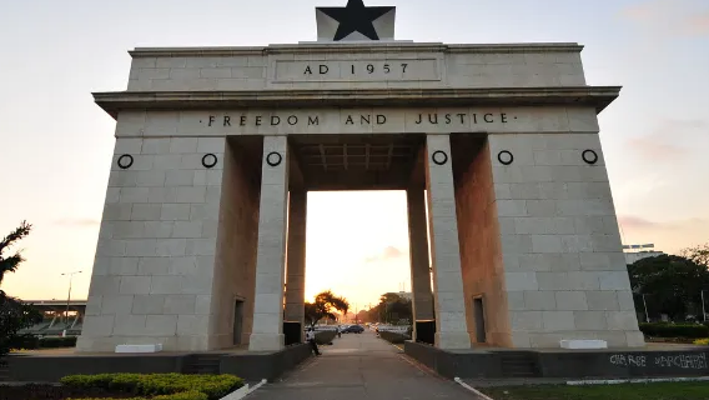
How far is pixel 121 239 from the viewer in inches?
898

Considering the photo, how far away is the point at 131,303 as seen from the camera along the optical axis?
22012 millimetres

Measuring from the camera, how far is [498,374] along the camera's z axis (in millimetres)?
18306

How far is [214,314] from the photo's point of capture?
2246 centimetres

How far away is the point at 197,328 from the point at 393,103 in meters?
15.1

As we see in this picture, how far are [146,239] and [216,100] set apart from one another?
801 cm

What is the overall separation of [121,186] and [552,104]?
2351cm

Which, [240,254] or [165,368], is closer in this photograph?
[165,368]

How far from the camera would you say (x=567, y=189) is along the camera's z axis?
23.5 metres

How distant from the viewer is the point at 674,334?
33.7 meters

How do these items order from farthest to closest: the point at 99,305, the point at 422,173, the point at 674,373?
the point at 422,173 → the point at 99,305 → the point at 674,373

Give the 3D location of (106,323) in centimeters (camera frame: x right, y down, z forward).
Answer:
(-1179, 581, 2173)

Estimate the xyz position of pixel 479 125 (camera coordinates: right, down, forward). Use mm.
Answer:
(6859, -4106, 24606)

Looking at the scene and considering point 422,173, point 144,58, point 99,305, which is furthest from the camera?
point 422,173

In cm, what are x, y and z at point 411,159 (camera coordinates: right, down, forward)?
(396, -289, 3145)

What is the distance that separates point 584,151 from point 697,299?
7321 centimetres

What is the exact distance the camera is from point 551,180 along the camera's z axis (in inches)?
929

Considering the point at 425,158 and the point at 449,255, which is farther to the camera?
the point at 425,158

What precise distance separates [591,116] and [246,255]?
22210 millimetres

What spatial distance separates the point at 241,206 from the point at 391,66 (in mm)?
12558

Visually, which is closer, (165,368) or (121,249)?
(165,368)

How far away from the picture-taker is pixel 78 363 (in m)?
18.3

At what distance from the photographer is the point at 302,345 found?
2765 cm
